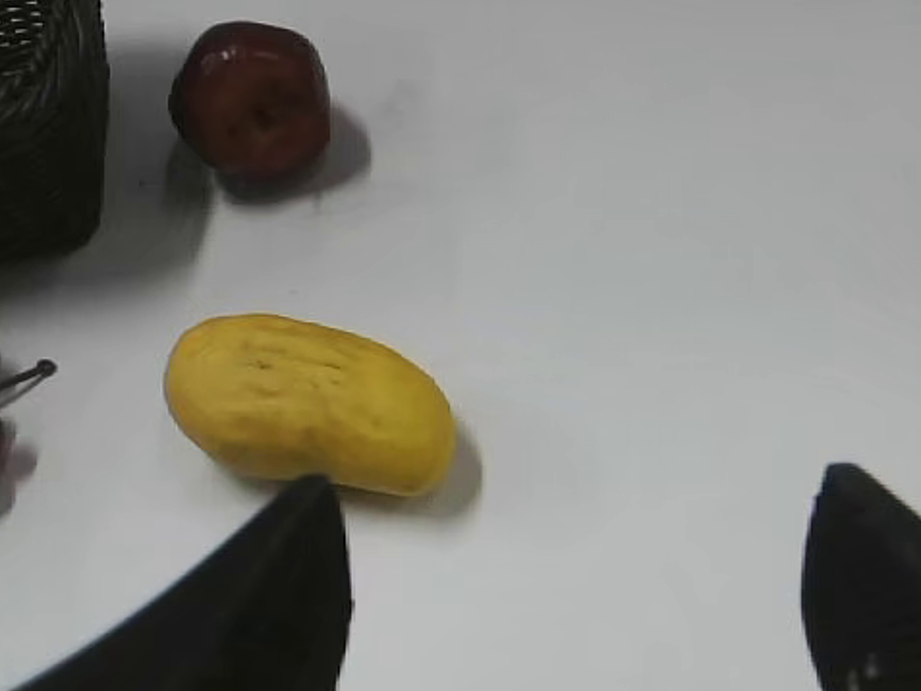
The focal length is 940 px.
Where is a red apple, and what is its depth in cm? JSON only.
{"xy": [251, 99], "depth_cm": 42.5}
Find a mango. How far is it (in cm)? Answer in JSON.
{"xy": [307, 406], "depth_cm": 32.4}
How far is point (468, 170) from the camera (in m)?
0.47
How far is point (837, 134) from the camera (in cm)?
48.5
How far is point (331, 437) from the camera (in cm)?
32.5
